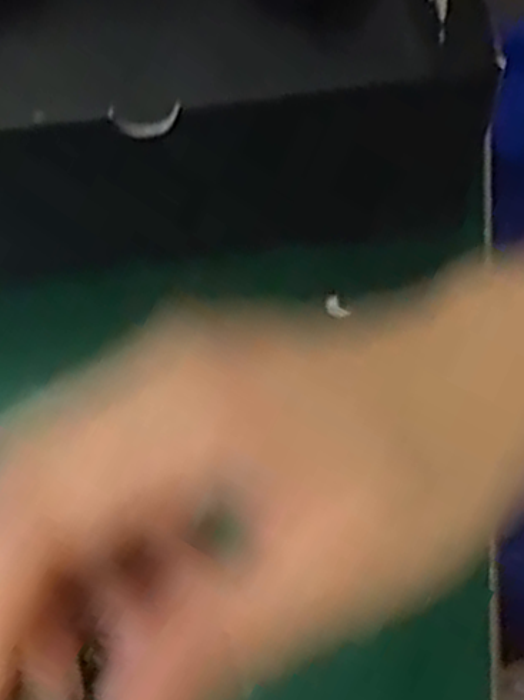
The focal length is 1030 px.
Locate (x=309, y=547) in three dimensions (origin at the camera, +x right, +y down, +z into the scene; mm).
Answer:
(9, 38, 196)

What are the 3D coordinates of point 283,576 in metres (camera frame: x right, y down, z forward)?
(0.004, 0.043, 0.194)

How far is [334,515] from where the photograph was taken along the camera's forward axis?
198 millimetres

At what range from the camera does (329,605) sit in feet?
0.649

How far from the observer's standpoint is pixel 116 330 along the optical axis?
37.3 cm

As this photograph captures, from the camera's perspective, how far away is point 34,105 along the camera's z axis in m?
0.460

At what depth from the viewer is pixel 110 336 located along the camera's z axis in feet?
1.228

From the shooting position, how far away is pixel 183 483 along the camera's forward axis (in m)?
0.188

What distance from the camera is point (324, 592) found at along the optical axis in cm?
19.7

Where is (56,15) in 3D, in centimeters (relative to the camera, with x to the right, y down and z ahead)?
(-9.5, -15.4, 48.4)

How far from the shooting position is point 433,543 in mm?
205

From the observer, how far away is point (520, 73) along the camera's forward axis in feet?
2.256
